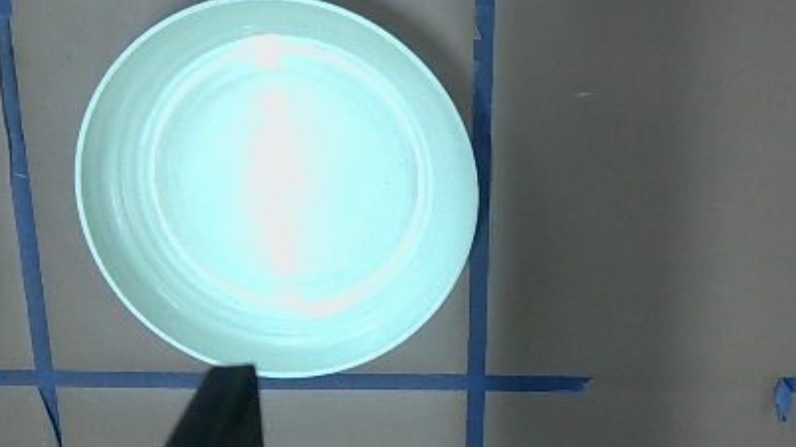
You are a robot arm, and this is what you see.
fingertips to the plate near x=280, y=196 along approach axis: 31.0 centimetres
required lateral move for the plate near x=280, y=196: left
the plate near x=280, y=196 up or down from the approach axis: down
